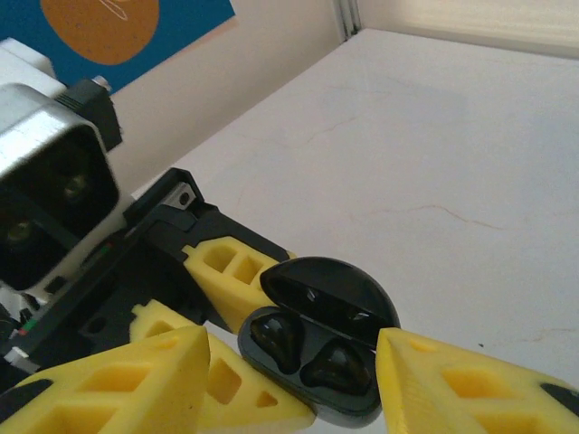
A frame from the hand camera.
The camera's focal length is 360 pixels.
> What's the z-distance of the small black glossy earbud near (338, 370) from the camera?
100 millimetres
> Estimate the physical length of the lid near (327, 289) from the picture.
41 millimetres
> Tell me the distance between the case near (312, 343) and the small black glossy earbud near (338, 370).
12 millimetres
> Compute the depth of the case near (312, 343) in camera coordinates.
109 millimetres
